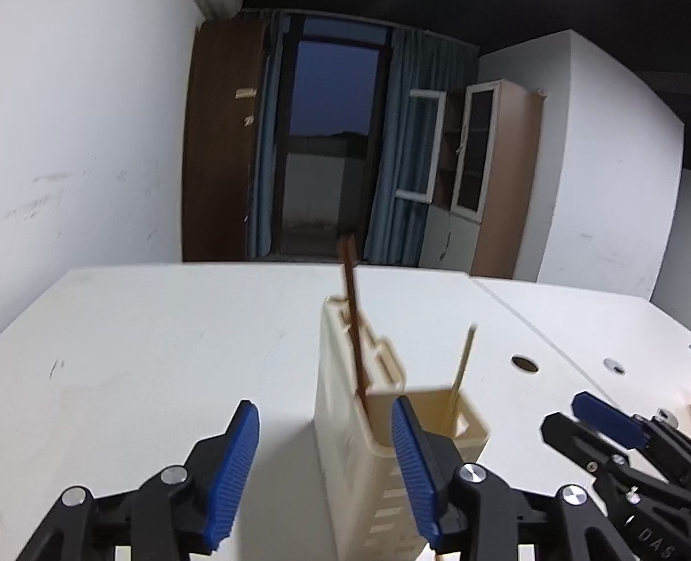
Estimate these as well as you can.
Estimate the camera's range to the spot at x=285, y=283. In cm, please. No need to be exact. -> 81 cm
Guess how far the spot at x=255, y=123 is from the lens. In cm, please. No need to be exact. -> 212 cm
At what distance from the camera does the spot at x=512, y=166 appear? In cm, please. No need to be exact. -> 219 cm
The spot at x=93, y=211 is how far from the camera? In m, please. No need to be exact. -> 0.97 m
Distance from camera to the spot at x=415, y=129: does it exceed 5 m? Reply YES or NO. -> NO
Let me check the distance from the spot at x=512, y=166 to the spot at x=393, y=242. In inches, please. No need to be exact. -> 57 in
